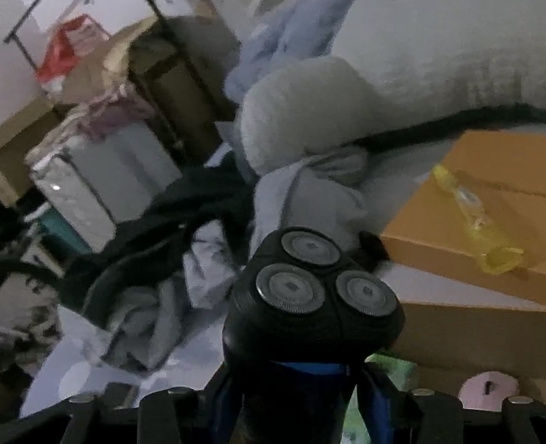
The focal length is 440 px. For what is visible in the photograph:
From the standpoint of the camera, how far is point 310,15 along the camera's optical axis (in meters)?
0.878

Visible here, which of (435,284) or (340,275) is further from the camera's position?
(435,284)

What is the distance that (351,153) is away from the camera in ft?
2.398

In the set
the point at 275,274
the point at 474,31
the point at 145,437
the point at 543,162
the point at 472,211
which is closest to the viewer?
the point at 145,437

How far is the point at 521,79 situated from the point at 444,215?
25.9 centimetres

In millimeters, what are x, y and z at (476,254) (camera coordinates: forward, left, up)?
(417, -202, -29)

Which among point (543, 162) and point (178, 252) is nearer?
point (543, 162)

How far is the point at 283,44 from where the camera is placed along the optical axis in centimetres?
90.4

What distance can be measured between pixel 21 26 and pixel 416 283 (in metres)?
2.283

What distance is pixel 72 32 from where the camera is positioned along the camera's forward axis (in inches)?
70.87

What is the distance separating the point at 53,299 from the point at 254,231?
1.303 m

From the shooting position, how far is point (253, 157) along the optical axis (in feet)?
2.221

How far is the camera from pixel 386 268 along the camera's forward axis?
22.30 inches

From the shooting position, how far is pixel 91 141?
4.210 ft

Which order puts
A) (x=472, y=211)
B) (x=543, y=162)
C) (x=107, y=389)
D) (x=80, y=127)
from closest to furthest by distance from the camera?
(x=472, y=211), (x=543, y=162), (x=107, y=389), (x=80, y=127)

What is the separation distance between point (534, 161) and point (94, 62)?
61.46 inches

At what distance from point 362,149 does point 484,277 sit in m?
0.364

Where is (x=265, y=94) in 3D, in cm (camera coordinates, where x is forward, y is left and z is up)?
(67.4, 1.3, 19.6)

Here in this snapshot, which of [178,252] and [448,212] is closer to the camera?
[448,212]

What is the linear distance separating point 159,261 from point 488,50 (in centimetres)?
60.0

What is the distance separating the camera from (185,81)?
1583mm

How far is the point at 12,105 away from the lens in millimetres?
1878

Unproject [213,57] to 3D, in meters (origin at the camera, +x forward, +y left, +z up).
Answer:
(1.675, 0.238, 0.646)
